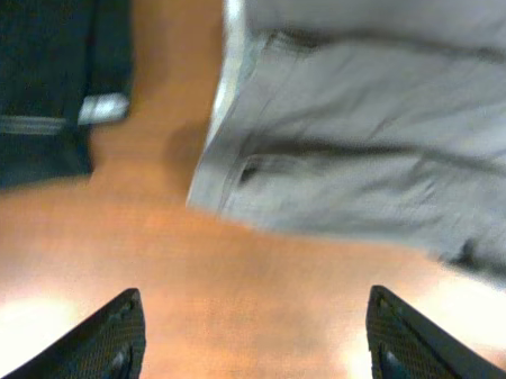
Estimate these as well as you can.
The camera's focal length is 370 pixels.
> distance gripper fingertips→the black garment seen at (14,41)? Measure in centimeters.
40.3
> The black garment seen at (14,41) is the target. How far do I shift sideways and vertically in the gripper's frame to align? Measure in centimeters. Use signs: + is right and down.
-24.7, -3.5
